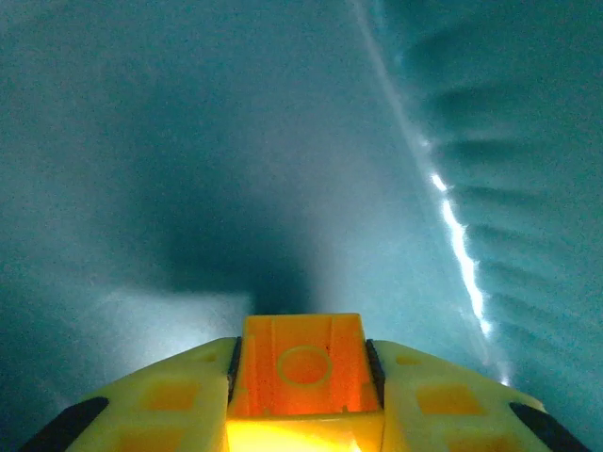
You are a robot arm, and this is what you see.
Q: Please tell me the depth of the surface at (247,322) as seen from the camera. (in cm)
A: 9.2 centimetres
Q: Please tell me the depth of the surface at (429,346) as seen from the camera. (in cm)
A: 14.8 centimetres
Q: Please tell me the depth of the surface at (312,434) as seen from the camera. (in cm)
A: 7.1 centimetres
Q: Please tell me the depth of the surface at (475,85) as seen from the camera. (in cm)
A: 10.0 centimetres
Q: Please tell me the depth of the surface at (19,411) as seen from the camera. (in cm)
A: 10.3 centimetres
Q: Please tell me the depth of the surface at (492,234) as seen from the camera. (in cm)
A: 12.4 centimetres
